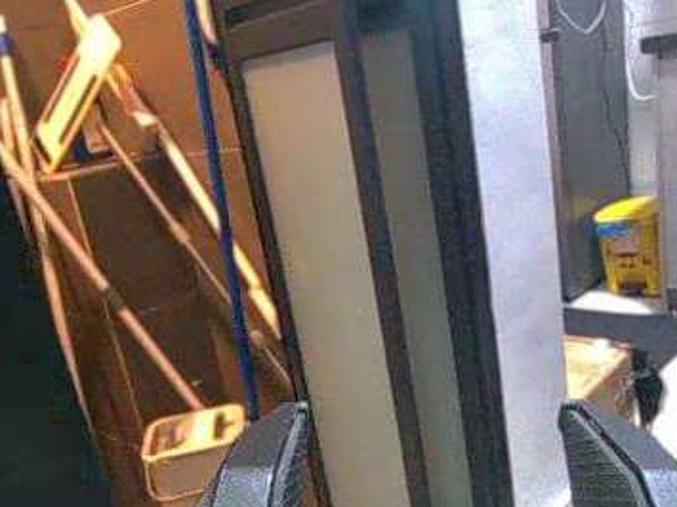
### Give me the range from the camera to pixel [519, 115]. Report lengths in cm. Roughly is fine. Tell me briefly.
109 cm, roughly.

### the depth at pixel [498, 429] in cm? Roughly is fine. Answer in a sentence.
I'd estimate 108 cm.

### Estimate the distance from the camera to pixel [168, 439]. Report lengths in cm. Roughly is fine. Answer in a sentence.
It's 127 cm away.

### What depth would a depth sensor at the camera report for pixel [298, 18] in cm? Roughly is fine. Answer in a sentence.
It's about 97 cm away.

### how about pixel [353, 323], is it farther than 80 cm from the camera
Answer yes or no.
yes

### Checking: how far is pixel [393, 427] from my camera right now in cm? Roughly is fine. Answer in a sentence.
The camera is 101 cm from pixel [393, 427].

